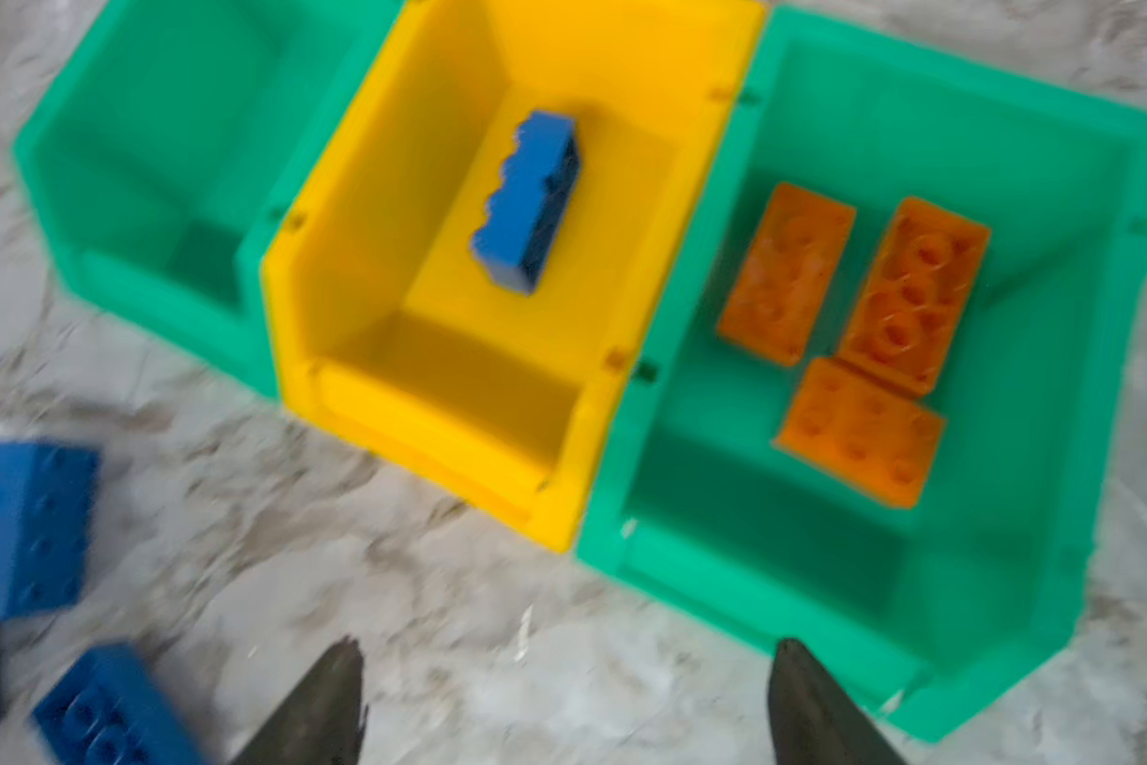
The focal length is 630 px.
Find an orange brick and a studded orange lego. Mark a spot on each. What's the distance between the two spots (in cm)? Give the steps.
Orange brick: at (870, 436), depth ≈ 21.8 cm
Studded orange lego: at (800, 237), depth ≈ 24.8 cm
Gap across the image ≈ 6.9 cm
Depth gap = 24.8 − 21.8 = 3.0 cm
Total distance = √(gap across the image² + depth gap²) = √(6.9² + 3.0²) = 7.5 cm
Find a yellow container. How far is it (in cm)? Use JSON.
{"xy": [469, 378], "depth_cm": 26.7}
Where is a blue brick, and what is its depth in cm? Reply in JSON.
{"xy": [118, 741], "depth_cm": 23.3}
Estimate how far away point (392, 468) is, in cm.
26.4
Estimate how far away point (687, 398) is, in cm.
25.0
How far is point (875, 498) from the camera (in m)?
0.232
